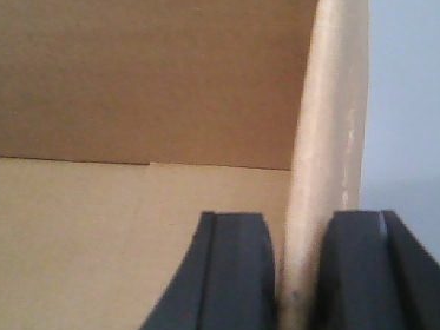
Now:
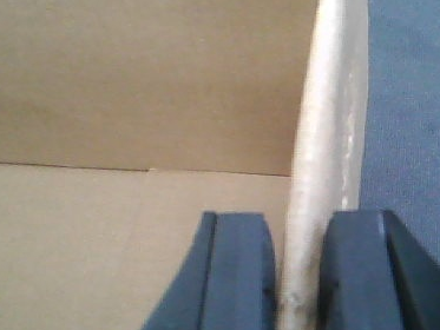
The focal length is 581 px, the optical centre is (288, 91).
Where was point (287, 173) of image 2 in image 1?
[287, 169]
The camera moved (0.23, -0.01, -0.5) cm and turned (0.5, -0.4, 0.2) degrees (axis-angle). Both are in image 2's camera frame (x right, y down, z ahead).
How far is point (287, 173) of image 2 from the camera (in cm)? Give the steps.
In image 1: (287, 169)
Lens distortion: small
With the camera's turn undone = (287, 169) rotated by (-0.5, 0.4, -0.2) degrees = (291, 174)
Disparity in x = 291 − 287 = 4 px, too small to triangulate
Depth ≈ 36.2 cm
